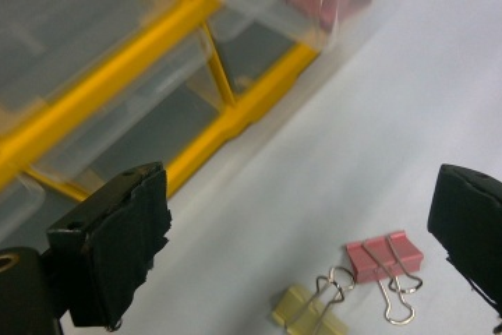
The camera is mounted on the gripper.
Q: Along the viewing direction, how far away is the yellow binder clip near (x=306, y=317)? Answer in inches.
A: ~7.1 inches
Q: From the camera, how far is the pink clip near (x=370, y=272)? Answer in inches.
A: ~7.5 inches
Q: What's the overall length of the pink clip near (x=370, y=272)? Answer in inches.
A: ~1.7 inches
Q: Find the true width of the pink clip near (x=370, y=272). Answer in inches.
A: ~1.0 inches
